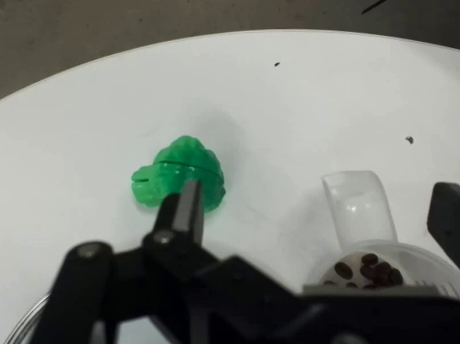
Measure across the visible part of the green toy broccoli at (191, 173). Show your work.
True size ≈ 6.0 cm
Edge pixels: (137, 169), (223, 176)
Size in the image = √((223 - 137)² + (176 - 169)²) = 86 px
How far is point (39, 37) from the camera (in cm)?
116.6
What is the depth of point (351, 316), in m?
0.082
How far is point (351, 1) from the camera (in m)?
1.023
